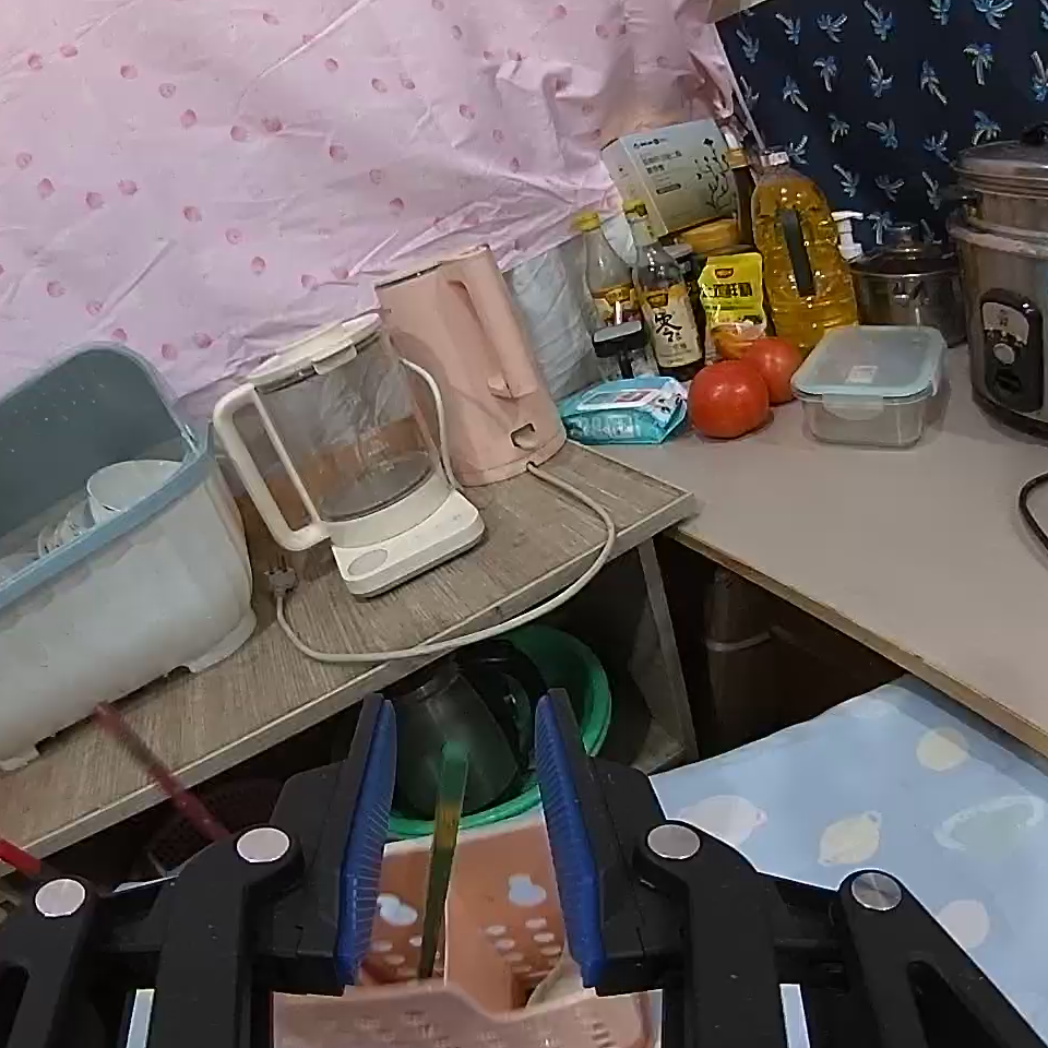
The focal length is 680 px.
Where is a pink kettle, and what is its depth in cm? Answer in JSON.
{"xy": [450, 316], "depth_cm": 63.5}
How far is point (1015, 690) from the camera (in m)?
0.291
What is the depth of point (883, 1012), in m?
0.045
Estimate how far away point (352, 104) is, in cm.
68.0
